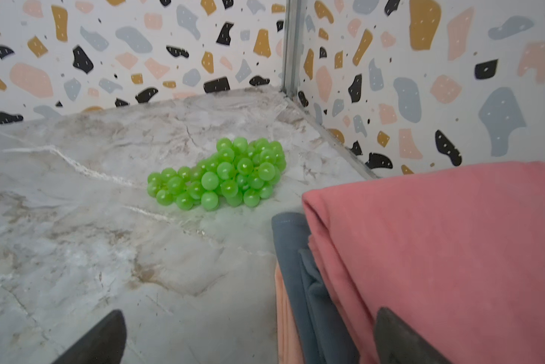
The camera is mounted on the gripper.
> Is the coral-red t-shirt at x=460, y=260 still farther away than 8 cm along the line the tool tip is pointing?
no
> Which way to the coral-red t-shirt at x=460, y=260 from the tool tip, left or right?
right
